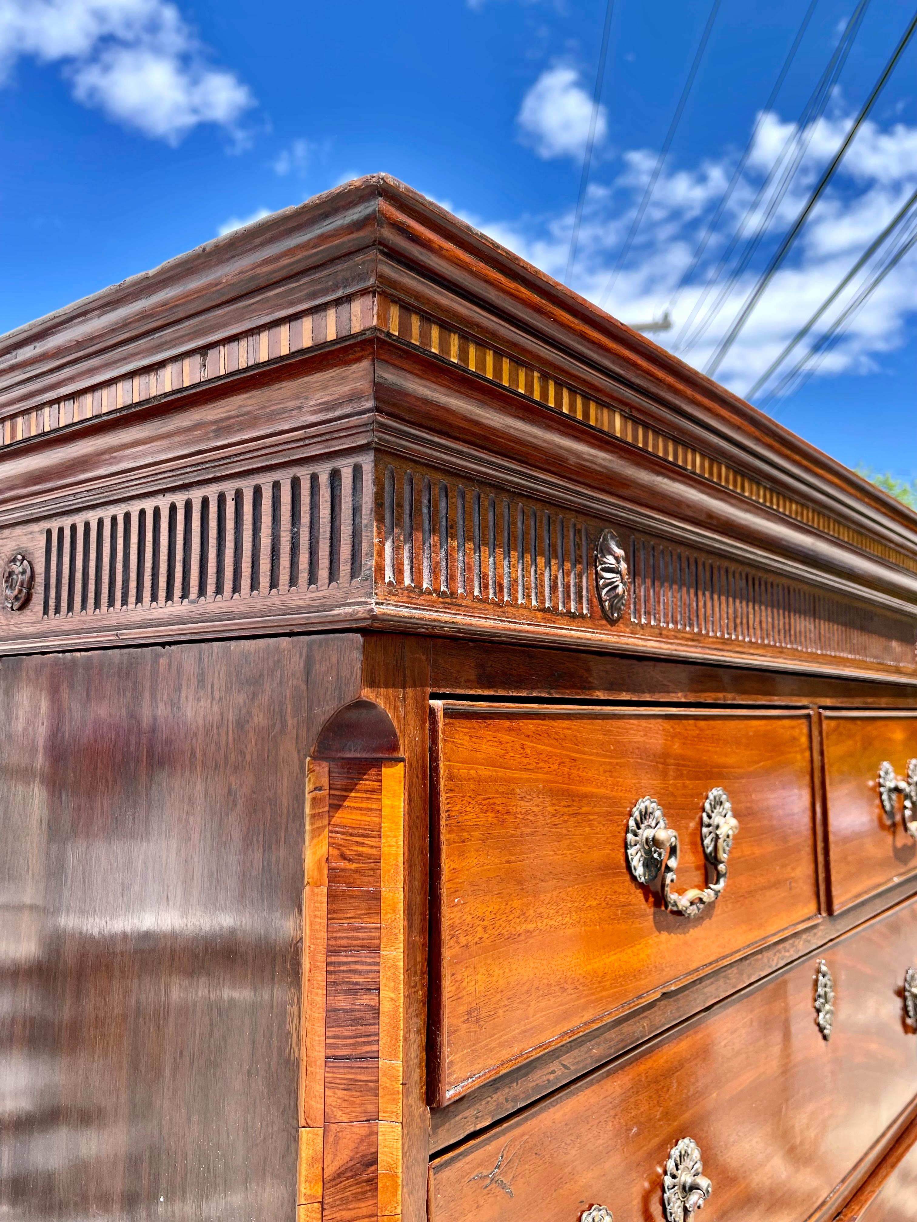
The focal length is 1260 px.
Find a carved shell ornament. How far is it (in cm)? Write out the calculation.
Position in the image: (612, 576)
Opposite edges: (608, 527), (615, 622)
Size in the image = sqrt((615 - 608)**2 + (622 - 527)**2) = 95 px
Actual size ~ 5.8 cm
Distance = focal length * actual size / size in the image = 1260 * 5.8 / 95 = 76.9 cm
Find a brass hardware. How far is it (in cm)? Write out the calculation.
Position in the image: (665, 849)
Opposite edges: (630, 866), (737, 830)
Size in the image = sqrt((737 - 630)**2 + (866 - 830)**2) = 113 px
Actual size ~ 7.2 cm
Distance = focal length * actual size / size in the image = 1260 * 7.2 / 113 = 80.3 cm
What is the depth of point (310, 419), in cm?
61.2
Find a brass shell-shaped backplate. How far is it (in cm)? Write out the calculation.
Position in the image: (824, 1000)
Opposite edges: (823, 959), (825, 1041)
Size in the image = sqrt((825 - 823)**2 + (1041 - 959)**2) = 82 px
Actual size ~ 6.7 cm
Distance = focal length * actual size / size in the image = 1260 * 6.7 / 82 = 103.0 cm
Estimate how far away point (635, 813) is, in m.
0.77
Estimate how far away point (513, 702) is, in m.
0.69
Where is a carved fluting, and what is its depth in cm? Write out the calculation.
Position in the image: (210, 548)
Opposite edges: (44, 577), (362, 518)
Size in the image = sqrt((362 - 44)**2 + (577 - 518)**2) = 323 px
Actual size ~ 16.9 cm
Distance = focal length * actual size / size in the image = 1260 * 16.9 / 323 = 65.9 cm
